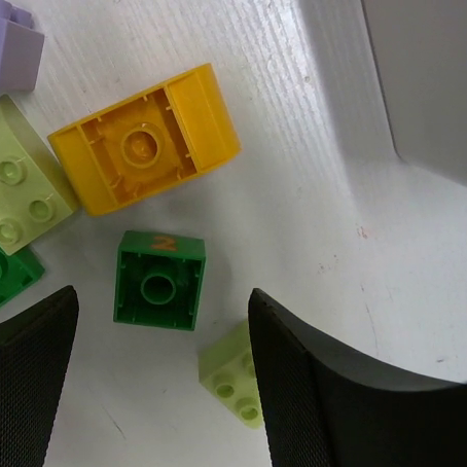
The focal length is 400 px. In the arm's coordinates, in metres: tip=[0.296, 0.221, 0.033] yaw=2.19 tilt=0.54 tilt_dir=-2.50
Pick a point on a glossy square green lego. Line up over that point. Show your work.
Glossy square green lego: at (0, 170)
Spot straight below the gripper: (161, 293)
Gap right in the image ~ -0.054 m
Gap up in the image ~ 0.046 m
Image right, in the arm's axes = (cos(yaw), sin(yaw)) = (cos(2.19), sin(2.19)) = (-0.580, 0.814)
Image up, in the arm's axes = (-sin(yaw), cos(yaw)) = (-0.814, -0.580)
Move = gap right * image right + gap up * image up = -0.054 * (-0.580, 0.814) + 0.046 * (-0.814, -0.580) = (-0.006, -0.071) m
Goal = tip + move = (0.296, 0.221) + (-0.006, -0.071) = (0.290, 0.150) m
Distance to move = sqrt((-0.006)**2 + (-0.071)**2) = 0.071 m
Lined up already (within 0.02 m)? 0.071 >= 0.02, so no
